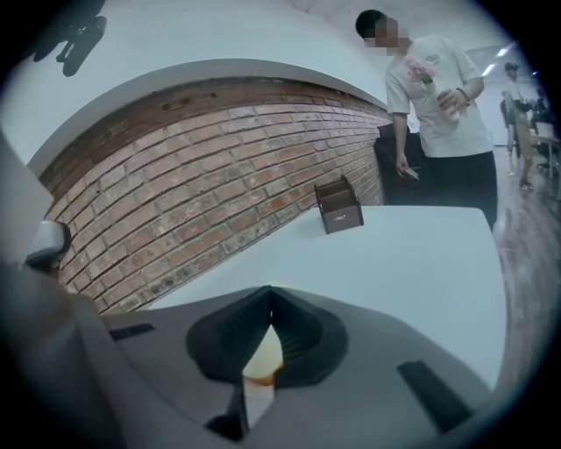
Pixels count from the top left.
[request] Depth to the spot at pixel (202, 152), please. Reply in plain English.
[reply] The depth at the spot at pixel (202, 152) is 37.9 centimeters.
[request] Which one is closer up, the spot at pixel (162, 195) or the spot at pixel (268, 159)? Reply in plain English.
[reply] Measured from the camera, the closer of the spot at pixel (162, 195) and the spot at pixel (268, 159) is the spot at pixel (162, 195).
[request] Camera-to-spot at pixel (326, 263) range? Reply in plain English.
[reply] From the lens, the spot at pixel (326, 263) is about 25.1 centimeters away.
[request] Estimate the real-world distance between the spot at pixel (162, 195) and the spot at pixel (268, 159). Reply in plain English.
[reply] In the real scene, the spot at pixel (162, 195) and the spot at pixel (268, 159) are separated by 40.1 centimeters, point to point.
